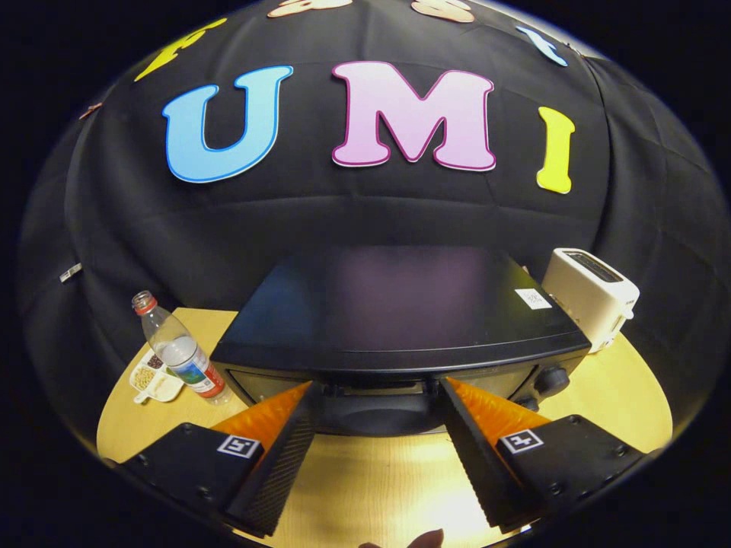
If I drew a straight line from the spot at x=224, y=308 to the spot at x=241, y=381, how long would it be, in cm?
I'd say 51.5 centimeters.
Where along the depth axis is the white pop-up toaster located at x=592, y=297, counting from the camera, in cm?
That's 31.6 centimeters.
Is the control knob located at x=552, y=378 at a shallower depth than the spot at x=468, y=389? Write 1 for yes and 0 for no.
0
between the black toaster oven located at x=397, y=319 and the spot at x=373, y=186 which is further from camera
Probably the spot at x=373, y=186.
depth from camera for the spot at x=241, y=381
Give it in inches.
Close to 6.6 inches.
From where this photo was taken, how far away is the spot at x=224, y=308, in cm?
Depth: 59.8 centimeters.
